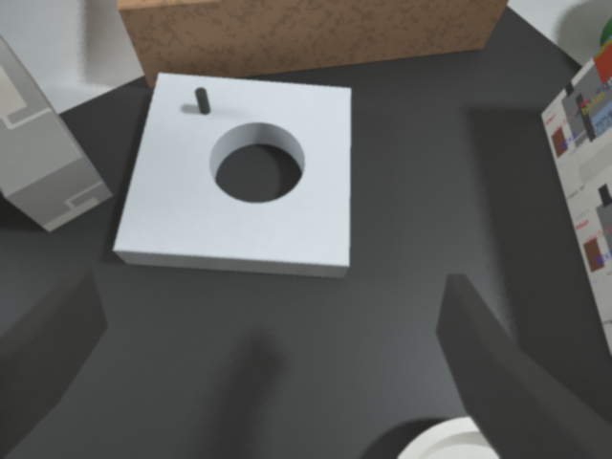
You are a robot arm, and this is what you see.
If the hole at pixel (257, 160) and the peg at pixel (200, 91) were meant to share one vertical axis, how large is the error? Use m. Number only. 0.04
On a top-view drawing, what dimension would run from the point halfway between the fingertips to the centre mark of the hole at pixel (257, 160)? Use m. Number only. 0.08
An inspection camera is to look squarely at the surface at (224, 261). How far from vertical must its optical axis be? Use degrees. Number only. 89
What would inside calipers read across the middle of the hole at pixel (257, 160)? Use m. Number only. 0.04
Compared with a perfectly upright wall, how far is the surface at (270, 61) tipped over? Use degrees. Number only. 0
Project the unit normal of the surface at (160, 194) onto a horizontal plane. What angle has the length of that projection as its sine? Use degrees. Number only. 0
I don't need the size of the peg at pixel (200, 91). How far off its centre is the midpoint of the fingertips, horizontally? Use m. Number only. 0.11
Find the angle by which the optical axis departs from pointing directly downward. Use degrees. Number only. 24
